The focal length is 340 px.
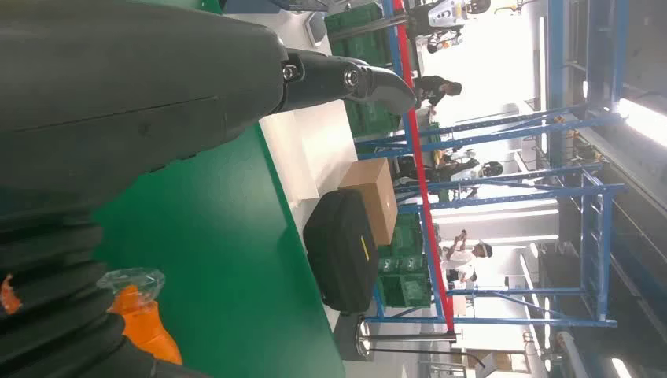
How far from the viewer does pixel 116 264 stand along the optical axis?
1.158 feet

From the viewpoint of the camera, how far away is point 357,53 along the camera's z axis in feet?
7.665
